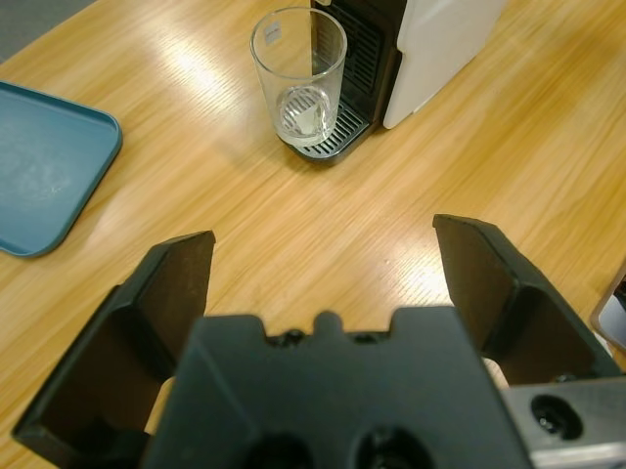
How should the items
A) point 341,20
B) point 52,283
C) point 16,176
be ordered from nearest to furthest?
point 341,20 < point 52,283 < point 16,176

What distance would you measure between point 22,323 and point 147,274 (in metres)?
0.294

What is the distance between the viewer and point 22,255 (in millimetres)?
268

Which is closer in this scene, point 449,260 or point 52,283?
point 449,260

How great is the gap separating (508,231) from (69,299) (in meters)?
0.431

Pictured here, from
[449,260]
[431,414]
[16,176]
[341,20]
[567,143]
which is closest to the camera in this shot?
[431,414]

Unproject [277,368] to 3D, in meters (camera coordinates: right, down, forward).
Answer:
(-0.007, 0.020, 0.049)

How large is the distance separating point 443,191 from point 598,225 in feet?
0.543

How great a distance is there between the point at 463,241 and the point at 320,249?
0.634 feet

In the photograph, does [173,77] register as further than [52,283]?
Yes

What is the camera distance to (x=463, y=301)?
99mm

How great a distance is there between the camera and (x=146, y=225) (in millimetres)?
290

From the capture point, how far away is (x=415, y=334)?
0.176 feet

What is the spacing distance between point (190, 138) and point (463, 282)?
321 mm

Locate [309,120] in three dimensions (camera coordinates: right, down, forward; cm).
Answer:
(-0.9, -11.6, 25.4)

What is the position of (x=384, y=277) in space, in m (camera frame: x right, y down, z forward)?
(0.063, 0.024, 0.281)

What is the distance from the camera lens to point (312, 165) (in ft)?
1.025

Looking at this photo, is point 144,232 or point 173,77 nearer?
point 144,232

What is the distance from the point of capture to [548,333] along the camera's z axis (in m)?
0.070

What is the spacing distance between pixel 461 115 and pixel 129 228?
14.92 inches

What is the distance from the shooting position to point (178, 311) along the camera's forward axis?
0.093 metres

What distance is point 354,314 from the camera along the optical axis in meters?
0.271

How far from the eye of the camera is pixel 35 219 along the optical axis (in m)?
0.286
